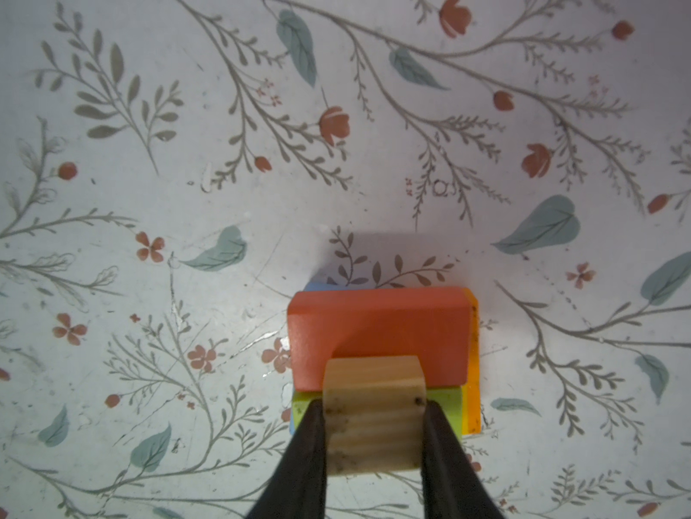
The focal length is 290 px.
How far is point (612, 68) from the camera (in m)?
0.103
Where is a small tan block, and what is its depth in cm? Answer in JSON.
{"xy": [374, 388], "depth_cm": 8.2}
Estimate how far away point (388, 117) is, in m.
0.107
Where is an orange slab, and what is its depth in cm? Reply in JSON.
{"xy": [394, 321], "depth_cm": 9.3}
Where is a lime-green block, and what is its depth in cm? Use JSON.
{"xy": [451, 398], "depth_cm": 10.1}
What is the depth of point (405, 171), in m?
0.111
